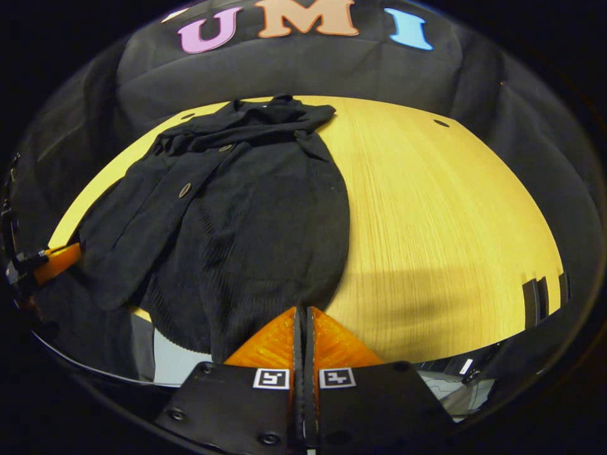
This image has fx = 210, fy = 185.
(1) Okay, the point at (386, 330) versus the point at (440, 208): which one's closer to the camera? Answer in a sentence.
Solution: Between the point at (386, 330) and the point at (440, 208), the one that comes first in depth is the point at (386, 330).
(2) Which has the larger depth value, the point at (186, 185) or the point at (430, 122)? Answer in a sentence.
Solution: Between the point at (430, 122) and the point at (186, 185), the one that lies farther from the camera is the point at (430, 122).
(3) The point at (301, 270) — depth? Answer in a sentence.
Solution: Along the camera's viewing axis, the point at (301, 270) is 15.4 cm out.
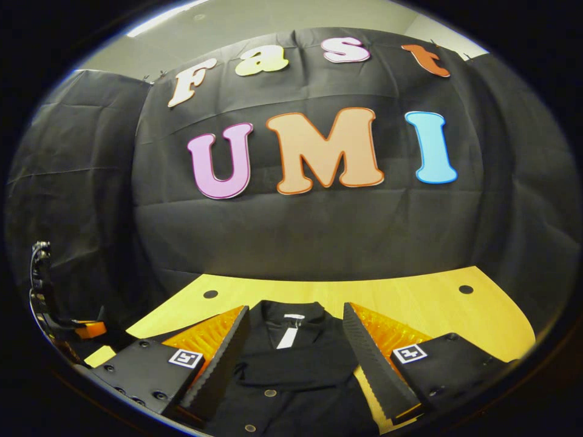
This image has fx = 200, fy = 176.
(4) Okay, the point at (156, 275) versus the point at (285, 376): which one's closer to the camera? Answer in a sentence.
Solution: Between the point at (156, 275) and the point at (285, 376), the one that comes first in depth is the point at (285, 376).
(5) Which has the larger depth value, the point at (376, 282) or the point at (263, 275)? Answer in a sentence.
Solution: Between the point at (263, 275) and the point at (376, 282), the one that lies farther from the camera is the point at (263, 275).
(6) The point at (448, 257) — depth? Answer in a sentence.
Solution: Along the camera's viewing axis, the point at (448, 257) is 56.9 cm out.
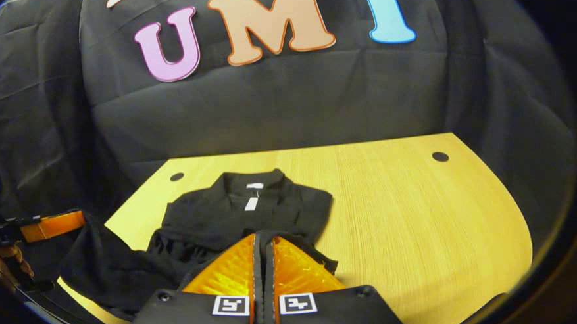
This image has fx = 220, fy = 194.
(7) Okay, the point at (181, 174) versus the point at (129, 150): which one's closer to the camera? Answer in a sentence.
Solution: Between the point at (181, 174) and the point at (129, 150), the one that comes first in depth is the point at (181, 174).
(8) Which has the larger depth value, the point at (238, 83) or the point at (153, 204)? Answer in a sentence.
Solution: Between the point at (153, 204) and the point at (238, 83), the one that lies farther from the camera is the point at (238, 83).
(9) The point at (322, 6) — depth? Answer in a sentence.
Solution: Along the camera's viewing axis, the point at (322, 6) is 50.0 cm out.
